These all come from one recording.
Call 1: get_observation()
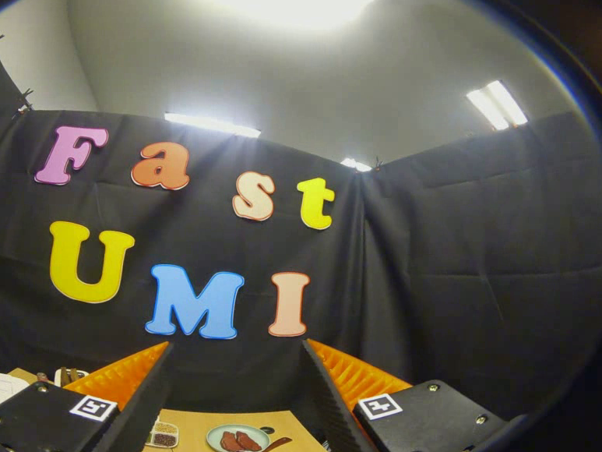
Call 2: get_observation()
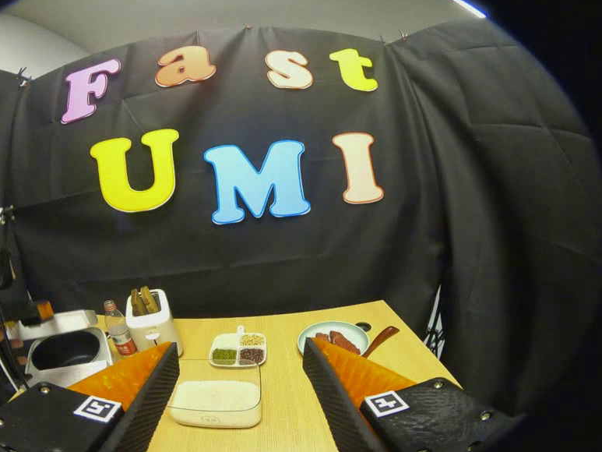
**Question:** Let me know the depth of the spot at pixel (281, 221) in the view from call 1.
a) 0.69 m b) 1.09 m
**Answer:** b

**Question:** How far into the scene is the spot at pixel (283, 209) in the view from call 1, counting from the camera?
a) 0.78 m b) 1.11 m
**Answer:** b

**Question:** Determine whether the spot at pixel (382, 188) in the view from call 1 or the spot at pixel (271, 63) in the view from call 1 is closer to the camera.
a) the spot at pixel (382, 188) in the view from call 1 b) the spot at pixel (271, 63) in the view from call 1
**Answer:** a

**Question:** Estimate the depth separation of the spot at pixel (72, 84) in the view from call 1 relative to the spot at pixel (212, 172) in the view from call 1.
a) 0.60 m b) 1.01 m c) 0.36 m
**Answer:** c

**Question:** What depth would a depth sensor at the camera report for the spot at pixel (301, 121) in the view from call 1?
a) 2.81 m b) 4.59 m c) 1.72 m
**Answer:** a

